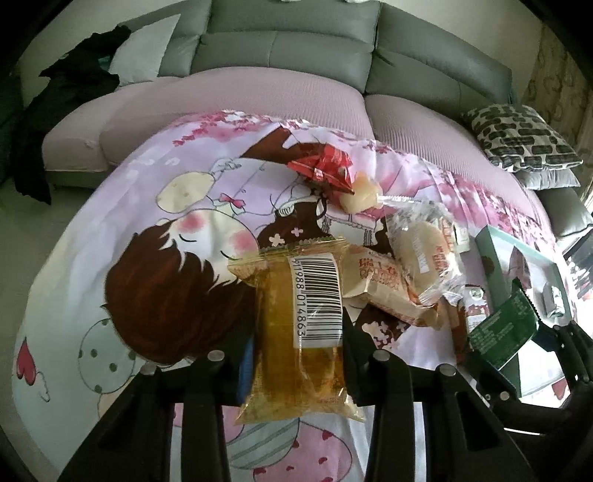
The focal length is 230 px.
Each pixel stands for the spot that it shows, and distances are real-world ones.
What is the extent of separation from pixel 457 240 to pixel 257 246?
22.1cm

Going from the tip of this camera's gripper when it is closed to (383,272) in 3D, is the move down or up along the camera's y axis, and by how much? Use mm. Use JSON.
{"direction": "up", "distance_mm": 22}

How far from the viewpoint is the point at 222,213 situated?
0.207 m

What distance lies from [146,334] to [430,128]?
73.5 cm

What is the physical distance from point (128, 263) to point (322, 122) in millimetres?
423

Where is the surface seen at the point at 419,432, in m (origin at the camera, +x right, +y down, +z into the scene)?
(0.099, 0.141, 0.120)

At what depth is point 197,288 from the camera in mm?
168

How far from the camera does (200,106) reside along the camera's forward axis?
40.7cm

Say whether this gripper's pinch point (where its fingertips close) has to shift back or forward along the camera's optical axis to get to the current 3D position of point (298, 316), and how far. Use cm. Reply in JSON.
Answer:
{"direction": "back", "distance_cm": 3.6}

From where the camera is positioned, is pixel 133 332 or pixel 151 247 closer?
pixel 133 332

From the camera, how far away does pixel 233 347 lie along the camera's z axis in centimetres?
8.2

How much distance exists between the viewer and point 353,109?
501 millimetres

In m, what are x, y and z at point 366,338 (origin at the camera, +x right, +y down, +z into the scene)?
(0.030, 0.035, 0.090)

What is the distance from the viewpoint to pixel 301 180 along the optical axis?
250 millimetres

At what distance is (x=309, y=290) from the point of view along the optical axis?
0.101 m

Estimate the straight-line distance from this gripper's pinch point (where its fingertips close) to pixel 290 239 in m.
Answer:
0.092

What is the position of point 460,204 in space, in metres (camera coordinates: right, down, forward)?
(0.267, -0.082, 0.291)

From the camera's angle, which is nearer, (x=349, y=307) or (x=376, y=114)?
(x=349, y=307)

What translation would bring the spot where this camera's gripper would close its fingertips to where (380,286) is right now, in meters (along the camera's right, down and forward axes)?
(0.062, -0.012, 0.025)

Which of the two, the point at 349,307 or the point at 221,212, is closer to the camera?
the point at 349,307

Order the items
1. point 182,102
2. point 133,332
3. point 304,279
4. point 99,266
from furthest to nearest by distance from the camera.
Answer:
point 182,102, point 99,266, point 133,332, point 304,279

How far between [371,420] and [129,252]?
0.247m

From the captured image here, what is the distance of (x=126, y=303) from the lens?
0.144m

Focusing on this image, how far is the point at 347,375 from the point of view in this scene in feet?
0.256

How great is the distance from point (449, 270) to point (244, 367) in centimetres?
15.1

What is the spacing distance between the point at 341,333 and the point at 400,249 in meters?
0.109

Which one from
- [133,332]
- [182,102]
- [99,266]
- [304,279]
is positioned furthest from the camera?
[182,102]
